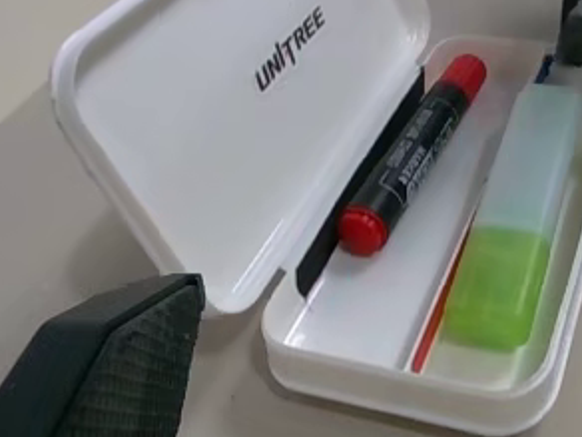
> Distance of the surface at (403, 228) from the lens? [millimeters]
270 millimeters
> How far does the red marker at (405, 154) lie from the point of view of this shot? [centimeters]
28.1 centimeters
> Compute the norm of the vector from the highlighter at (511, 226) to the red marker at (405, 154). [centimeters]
5.3 centimeters
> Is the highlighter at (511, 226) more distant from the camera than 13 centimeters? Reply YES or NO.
YES
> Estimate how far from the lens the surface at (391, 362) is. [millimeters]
222 millimeters
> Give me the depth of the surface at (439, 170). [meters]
0.292 meters
